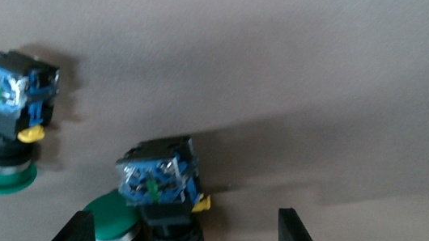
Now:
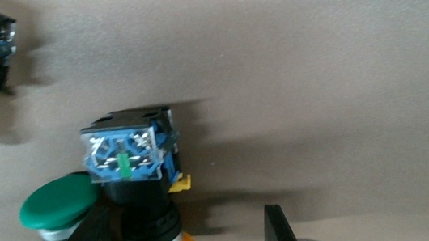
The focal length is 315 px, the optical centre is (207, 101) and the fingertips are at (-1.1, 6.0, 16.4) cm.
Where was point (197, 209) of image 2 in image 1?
[217, 225]
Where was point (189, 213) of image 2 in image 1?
[210, 227]
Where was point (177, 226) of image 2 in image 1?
[200, 240]
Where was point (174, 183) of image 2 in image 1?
[196, 204]
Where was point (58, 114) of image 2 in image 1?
[95, 144]
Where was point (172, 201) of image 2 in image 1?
[194, 219]
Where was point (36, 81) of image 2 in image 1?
[75, 117]
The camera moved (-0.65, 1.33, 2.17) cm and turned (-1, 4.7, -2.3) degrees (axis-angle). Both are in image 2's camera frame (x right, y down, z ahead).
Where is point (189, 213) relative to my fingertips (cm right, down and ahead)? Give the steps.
Match in image 1: (210, 227)
Lens distortion: small, but the point shifts too little to triangulate reliably
Depth by eye ≈ 17.1 cm
Right of the camera = (x − centre x) × depth / focal length = (189 − 207) × 17.1 / 315 = -1.0 cm
Down from the camera = (y − centre y) × depth / focal length = (213 − 101) × 17.1 / 315 = 6.1 cm
From the fingertips = (right, down, depth) − fingertips = (-1.0, 6.1, 17.1) − (-1.1, 6.0, 16.4) = (0.1, 0.1, 0.7) cm
If I closed now, would that point be between the fingertips? maybe
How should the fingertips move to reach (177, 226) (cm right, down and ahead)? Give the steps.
Match in image 1: (200, 240)
Lens distortion: small
Without the rotation = (200, 240) rotated by (1, -4.7, 2.3) degrees = (169, 233)
Shift in x = 169 − 177 = -8 px, too small to triangulate
Depth by eye ≈ 15.1 cm
Right of the camera = (x − centre x) × depth / focal length = (177 − 207) × 15.1 / 315 = -1.4 cm
Down from the camera = (y − centre y) × depth / focal length = (226 − 101) × 15.1 / 315 = 6.0 cm
From the fingertips = (right, down, depth) − fingertips = (-1.4, 6.0, 15.1) − (-1.1, 6.0, 16.4) = (-0.3, 0.0, -1.3) cm
If I closed now, would that point be between the fingertips? yes
